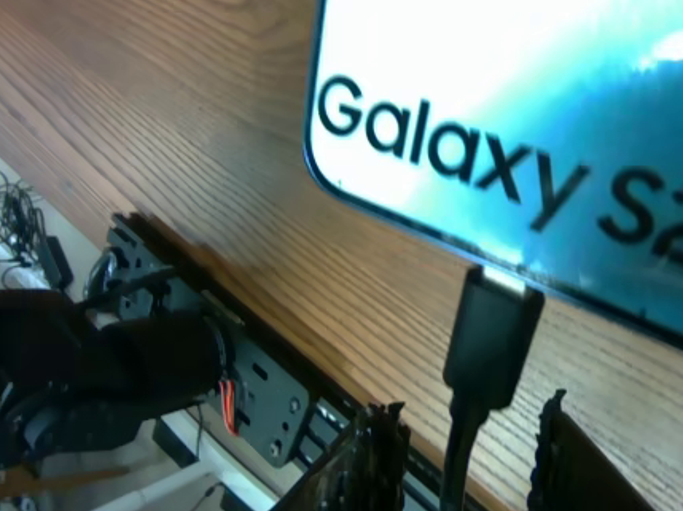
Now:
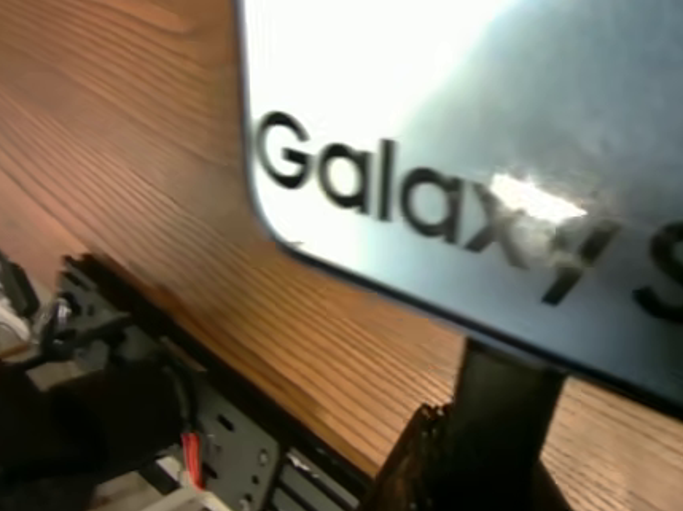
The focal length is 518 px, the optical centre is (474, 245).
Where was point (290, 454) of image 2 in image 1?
[319, 404]
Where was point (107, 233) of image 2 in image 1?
[155, 193]
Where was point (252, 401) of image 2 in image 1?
[284, 353]
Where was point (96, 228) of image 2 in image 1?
[145, 189]
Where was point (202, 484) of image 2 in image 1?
[235, 430]
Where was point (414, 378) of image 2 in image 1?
[439, 335]
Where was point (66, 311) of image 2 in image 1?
[113, 265]
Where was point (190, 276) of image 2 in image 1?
[230, 235]
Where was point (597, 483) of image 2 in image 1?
[610, 439]
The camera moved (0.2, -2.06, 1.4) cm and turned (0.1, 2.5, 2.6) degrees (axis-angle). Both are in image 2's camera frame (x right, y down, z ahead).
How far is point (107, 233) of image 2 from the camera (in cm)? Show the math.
In image 1: (155, 193)
Lens distortion: small
Without the rotation = (155, 193) rotated by (-0.1, -2.5, -2.6) degrees = (121, 208)
Parallax in y = 208 - 233 = -25 px
Pixels from centre = 208 - 245 = -37 px
Depth = (focal length * move down - pixels from centre * move ahead) / parallax = (518 * (-2.06) - (-37) * 1.4) / (-25) = (-1067.08 - (-51.8)) / (-25) = -1015.28 / (-25) = 40.6 cm
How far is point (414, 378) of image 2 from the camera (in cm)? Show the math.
In image 1: (439, 335)
Lens distortion: small
Without the rotation = (439, 335) rotated by (-0.1, -2.5, -2.6) degrees = (420, 338)
Parallax in y = 338 - 378 = -40 px
Pixels from centre = 338 - 245 = 93 px
Depth = (focal length * move down - pixels from centre * move ahead) / parallax = (518 * (-2.06) - 93 * 1.4) / (-40) = (-1067.08 - 130.2) / (-40) = -1197.28 / (-40) = 29.9 cm
